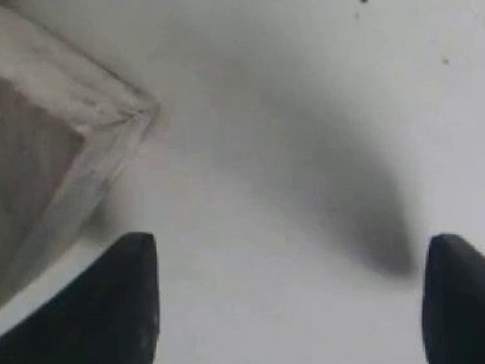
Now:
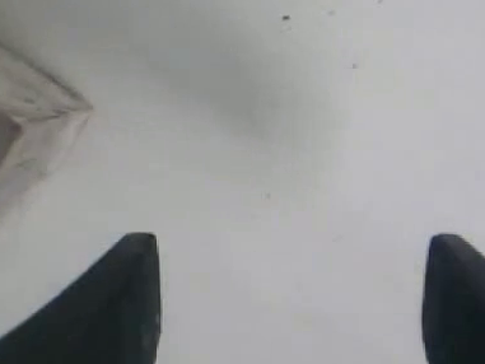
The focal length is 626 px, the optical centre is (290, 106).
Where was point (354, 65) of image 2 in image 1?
[440, 58]
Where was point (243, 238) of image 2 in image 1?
[294, 255]
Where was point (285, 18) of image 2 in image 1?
[363, 1]
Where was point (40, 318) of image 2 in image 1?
on the gripper
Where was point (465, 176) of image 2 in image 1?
out of view
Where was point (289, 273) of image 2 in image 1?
[346, 299]
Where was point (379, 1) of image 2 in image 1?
out of view
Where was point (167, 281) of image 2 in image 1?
[203, 299]
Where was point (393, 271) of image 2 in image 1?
hidden
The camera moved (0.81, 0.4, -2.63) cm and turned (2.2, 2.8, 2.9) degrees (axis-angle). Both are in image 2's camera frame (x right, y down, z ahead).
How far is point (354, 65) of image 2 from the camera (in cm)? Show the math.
Same point in image 1: (440, 58)
Lens distortion: small
Corrected for the turn = (440, 58) rotated by (-2.2, -2.8, -2.9) degrees = (406, 76)
Disparity in x = 406 - 354 = 52 px
Pixels from centre = 406 - 290 = 116 px
Depth = (focal length · move right - pixels from centre · move ahead) / disparity = (626 · 0.81 - 116 · (-2.63)) / 52 = (507.06 - (-305.08)) / 52 = 812.14 / 52 = 15.6 cm
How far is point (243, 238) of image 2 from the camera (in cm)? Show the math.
Same point in image 1: (294, 255)
Lens distortion: small
Corrected for the turn = (294, 255) rotated by (-2.2, -2.8, -2.9) degrees = (272, 281)
Disparity in y = 281 - 238 = 43 px
Pixels from centre = 281 - 106 = 175 px
Depth = (focal length · move down - pixels from centre · move ahead) / disparity = (626 · 0.4 - 175 · (-2.63)) / 43 = (250.4 - (-460.25)) / 43 = 710.65 / 43 = 16.5 cm
